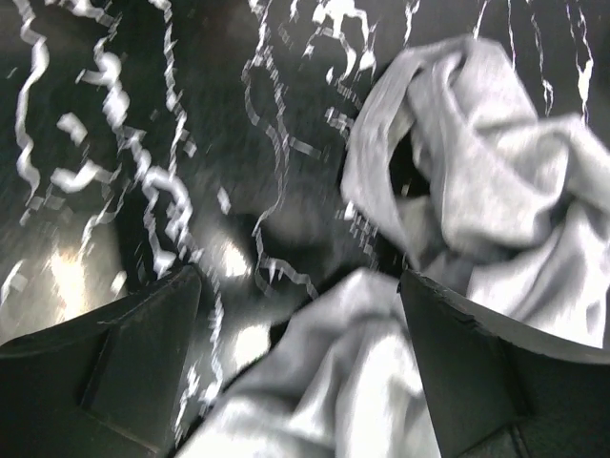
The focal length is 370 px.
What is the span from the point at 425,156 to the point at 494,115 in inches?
1.56

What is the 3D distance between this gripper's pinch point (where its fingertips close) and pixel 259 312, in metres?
0.05

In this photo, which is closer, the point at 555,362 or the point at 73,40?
the point at 555,362

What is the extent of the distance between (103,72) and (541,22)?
265 millimetres

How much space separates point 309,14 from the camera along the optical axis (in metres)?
0.19

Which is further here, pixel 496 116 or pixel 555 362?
pixel 496 116

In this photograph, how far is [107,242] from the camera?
6.33 inches

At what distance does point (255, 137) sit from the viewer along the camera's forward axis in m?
0.18

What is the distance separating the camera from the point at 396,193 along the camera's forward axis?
21.0 cm

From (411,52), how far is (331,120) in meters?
0.06

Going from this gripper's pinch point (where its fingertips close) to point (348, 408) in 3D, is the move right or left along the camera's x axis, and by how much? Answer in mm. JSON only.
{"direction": "right", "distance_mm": 20}

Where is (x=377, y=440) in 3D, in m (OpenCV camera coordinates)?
(0.031, 0.091, 0.161)

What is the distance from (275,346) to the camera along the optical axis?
0.622ft

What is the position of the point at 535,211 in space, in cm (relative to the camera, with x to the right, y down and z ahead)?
(10.8, -1.0, 17.4)

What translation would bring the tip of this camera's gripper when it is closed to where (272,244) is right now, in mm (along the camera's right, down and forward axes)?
(-15, -13, 37)

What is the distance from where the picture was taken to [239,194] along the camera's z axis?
180mm

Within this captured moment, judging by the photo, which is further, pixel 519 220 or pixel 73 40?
pixel 519 220

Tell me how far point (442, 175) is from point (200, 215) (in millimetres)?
115

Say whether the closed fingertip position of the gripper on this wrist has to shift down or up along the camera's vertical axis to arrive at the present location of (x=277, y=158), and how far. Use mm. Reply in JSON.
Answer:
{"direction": "up", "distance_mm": 56}

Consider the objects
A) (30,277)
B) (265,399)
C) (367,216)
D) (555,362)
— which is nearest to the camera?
(555,362)

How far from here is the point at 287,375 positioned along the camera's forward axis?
17.7 cm

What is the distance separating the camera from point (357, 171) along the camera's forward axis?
19.6cm

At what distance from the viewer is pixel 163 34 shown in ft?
0.54

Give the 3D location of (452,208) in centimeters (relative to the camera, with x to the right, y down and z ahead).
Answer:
(6.9, -1.1, 17.6)

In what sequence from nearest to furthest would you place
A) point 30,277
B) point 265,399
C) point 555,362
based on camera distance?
point 555,362
point 30,277
point 265,399

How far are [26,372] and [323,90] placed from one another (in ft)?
0.57

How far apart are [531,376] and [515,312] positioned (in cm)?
11.4
